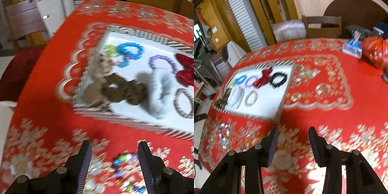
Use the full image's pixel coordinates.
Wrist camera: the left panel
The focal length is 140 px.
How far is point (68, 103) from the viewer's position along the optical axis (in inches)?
9.42

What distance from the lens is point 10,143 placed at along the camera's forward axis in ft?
0.669

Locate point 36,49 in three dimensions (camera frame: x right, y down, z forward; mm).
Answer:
(-410, -323, 818)

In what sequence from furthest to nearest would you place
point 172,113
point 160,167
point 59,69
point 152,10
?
point 152,10 → point 59,69 → point 172,113 → point 160,167

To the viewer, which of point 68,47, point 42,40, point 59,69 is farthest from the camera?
point 42,40

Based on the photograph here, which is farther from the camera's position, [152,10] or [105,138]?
[152,10]

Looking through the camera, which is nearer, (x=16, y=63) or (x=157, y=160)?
(x=157, y=160)

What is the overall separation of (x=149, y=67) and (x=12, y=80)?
73.2 centimetres

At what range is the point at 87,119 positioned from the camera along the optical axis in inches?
8.75

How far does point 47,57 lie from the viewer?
0.305 metres

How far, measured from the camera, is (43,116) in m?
0.228

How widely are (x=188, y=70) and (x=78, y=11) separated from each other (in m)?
0.411

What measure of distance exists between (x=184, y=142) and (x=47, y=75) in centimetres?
29.6

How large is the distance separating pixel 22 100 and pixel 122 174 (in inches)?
8.88

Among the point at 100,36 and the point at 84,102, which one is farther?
the point at 100,36

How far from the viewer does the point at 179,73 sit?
25.3cm

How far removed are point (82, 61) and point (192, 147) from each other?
27.7cm

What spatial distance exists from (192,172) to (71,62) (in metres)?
0.322

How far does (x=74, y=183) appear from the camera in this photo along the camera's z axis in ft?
0.224

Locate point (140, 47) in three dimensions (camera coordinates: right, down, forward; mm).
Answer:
(98, -120, 299)

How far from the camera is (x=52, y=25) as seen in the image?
72.8cm

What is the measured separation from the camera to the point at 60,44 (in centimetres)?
32.6

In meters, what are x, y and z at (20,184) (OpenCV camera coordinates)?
(-0.048, 0.050, 0.061)
